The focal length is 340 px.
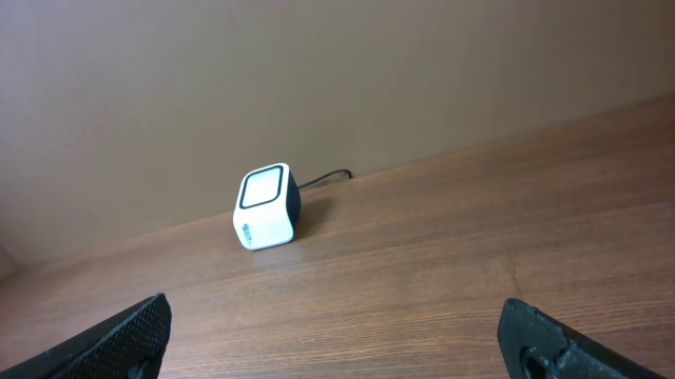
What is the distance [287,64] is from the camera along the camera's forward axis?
565 millimetres

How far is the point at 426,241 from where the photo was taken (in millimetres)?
408

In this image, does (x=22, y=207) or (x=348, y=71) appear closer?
(x=348, y=71)

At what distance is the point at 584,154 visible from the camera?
453 millimetres

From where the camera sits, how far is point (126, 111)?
63.8 cm

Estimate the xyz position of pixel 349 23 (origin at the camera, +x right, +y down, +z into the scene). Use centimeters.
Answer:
(2.4, -25.4, 52.4)

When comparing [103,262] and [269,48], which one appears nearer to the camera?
[269,48]

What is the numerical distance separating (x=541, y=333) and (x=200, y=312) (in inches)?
17.50

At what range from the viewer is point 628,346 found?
0.232 metres

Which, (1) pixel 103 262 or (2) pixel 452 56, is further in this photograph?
(1) pixel 103 262

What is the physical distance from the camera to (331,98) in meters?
0.583

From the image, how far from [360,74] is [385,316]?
386 mm

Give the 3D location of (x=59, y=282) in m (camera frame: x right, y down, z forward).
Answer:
(-0.563, 0.194, 0.694)

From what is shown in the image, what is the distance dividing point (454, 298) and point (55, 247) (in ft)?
3.107

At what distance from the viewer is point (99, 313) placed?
0.528 m

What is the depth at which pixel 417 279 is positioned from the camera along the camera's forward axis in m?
0.359

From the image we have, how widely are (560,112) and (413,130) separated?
23.4cm

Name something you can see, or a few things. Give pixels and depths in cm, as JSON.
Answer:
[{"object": "scanner", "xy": [267, 206], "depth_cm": 50.7}]
